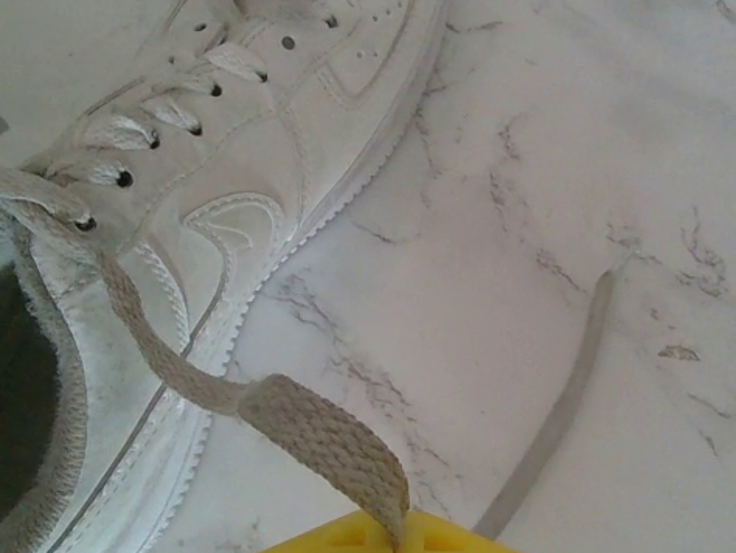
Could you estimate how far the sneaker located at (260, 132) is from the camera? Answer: 17.4 centimeters
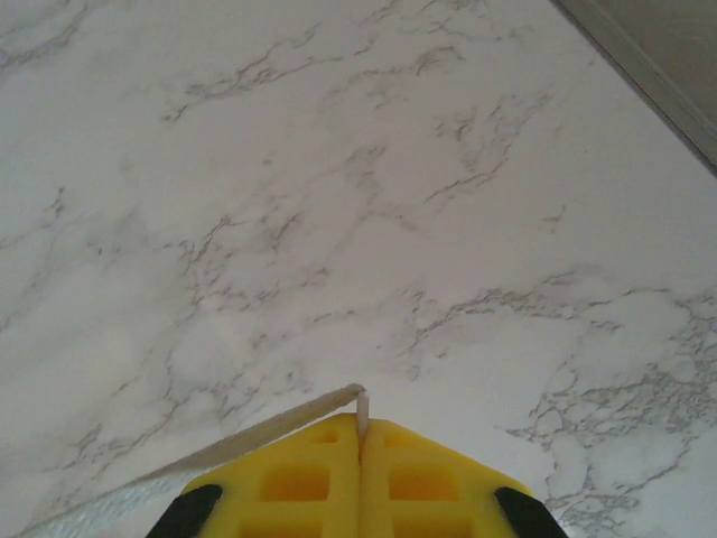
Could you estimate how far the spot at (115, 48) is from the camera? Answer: 24.5 centimeters
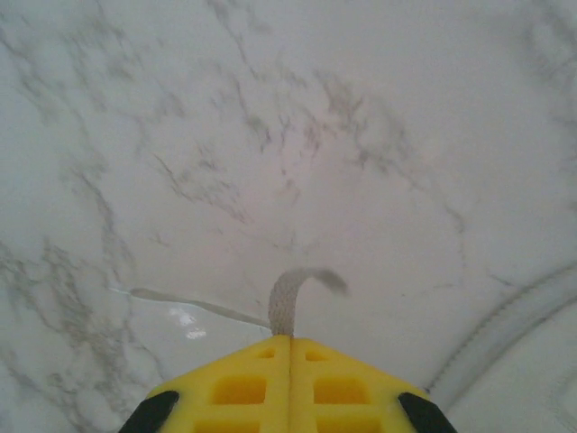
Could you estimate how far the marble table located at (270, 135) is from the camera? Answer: 23.1 centimeters
